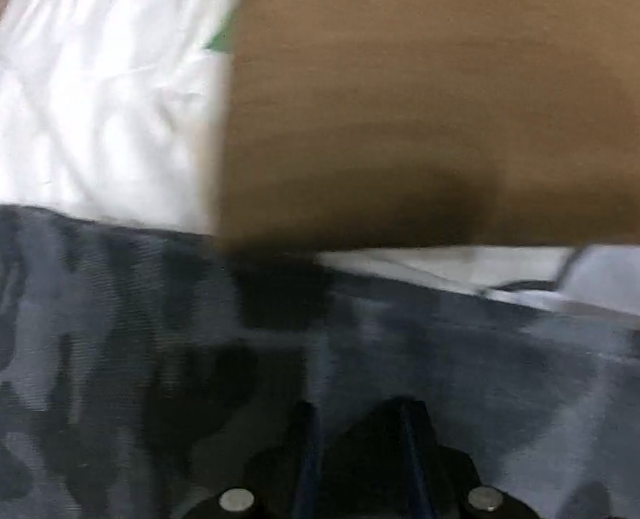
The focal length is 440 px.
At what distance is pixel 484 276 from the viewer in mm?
123

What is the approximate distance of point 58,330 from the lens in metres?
0.154

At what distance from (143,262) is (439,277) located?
0.099 meters

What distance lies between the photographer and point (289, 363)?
0.129m

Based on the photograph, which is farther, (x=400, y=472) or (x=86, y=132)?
(x=86, y=132)

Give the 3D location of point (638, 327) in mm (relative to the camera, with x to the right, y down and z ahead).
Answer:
(97, 19, 109)

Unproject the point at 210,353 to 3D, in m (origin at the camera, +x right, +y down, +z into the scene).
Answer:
(-0.035, 0.029, 0.136)

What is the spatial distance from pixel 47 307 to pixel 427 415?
0.497 ft

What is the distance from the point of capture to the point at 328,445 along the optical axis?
12.0 centimetres

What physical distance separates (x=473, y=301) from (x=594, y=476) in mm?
66

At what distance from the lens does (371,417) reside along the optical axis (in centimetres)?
11.9

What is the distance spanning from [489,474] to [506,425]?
1.6 cm

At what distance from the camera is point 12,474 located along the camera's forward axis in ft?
0.496

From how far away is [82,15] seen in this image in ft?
0.713

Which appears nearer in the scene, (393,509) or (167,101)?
(393,509)

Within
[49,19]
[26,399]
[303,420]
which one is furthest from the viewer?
[49,19]

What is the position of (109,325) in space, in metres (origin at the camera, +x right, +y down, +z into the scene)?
(-0.077, 0.022, 0.147)

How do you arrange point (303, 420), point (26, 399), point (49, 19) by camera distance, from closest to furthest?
1. point (303, 420)
2. point (26, 399)
3. point (49, 19)

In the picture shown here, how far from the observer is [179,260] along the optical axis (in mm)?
144

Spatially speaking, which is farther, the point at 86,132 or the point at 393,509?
the point at 86,132

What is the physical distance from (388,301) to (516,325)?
37 mm

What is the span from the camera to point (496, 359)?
0.113 meters

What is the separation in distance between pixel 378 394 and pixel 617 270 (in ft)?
0.271
